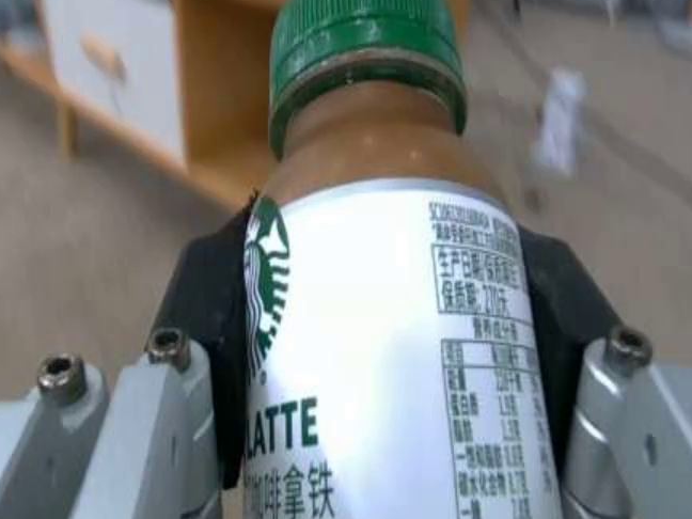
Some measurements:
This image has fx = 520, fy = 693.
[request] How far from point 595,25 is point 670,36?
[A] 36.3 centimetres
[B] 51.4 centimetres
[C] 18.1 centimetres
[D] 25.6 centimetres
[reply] [A]
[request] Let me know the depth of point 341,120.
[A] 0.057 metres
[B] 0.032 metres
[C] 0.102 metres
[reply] [C]
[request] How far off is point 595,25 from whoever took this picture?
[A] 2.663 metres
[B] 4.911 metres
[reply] [A]
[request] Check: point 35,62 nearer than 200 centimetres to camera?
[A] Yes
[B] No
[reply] [A]
